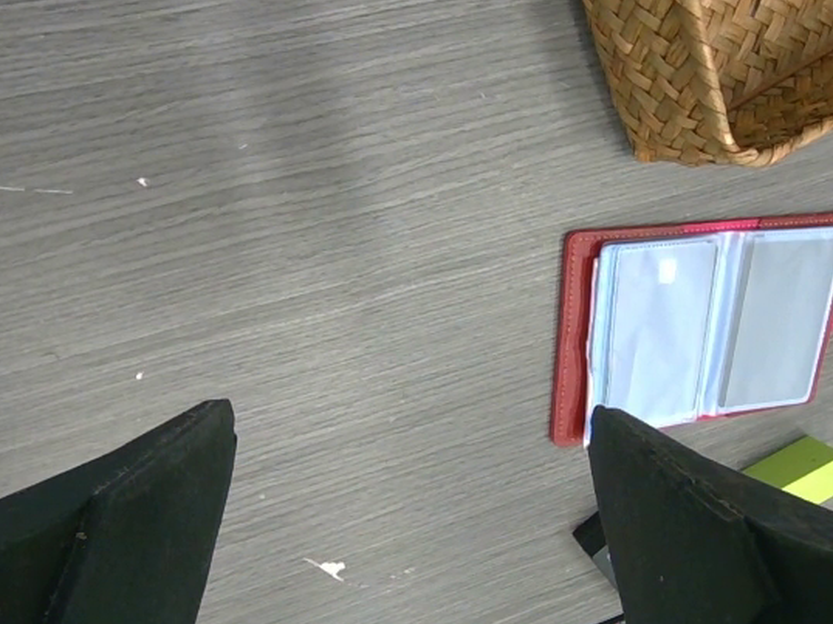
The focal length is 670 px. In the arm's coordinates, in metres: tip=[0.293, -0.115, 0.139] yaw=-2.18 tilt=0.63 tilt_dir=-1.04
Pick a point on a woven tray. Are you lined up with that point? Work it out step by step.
Woven tray: pixel (756, 45)
Spot straight below the gripper: (316, 282)
Error right in the image: about 0.191 m
Error up in the image: about 0.093 m
Image right, in the arm's axes = (cos(yaw), sin(yaw)) = (cos(-2.18), sin(-2.18)) = (-0.572, -0.820)
Image up, in the arm's axes = (-sin(yaw), cos(yaw)) = (0.820, -0.572)
Move = error right * image right + error up * image up = 0.191 * (-0.572, -0.820) + 0.093 * (0.820, -0.572) = (-0.033, -0.210) m
New position = tip + move = (0.293, -0.115) + (-0.033, -0.210) = (0.260, -0.325) m
Distance to move = sqrt((-0.033)^2 + (-0.210)^2) = 0.213 m
Lined up (within 0.02 m)? 0.213 >= 0.02, so no
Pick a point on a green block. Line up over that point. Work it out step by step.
Green block: pixel (801, 468)
Spot straight below the gripper: (316, 282)
Error right in the image: about 0.256 m
Error up in the image: about -0.118 m
Image right, in the arm's axes = (cos(yaw), sin(yaw)) = (cos(-2.18), sin(-2.18)) = (-0.572, -0.820)
Image up, in the arm's axes = (-sin(yaw), cos(yaw)) = (0.820, -0.572)
Move = error right * image right + error up * image up = 0.256 * (-0.572, -0.820) + (-0.118) * (0.820, -0.572) = (-0.243, -0.142) m
New position = tip + move = (0.293, -0.115) + (-0.243, -0.142) = (0.050, -0.257) m
Distance to move = sqrt((-0.243)^2 + (-0.142)^2) = 0.281 m
Lined up already (within 0.02 m)? 0.281 >= 0.02, so no
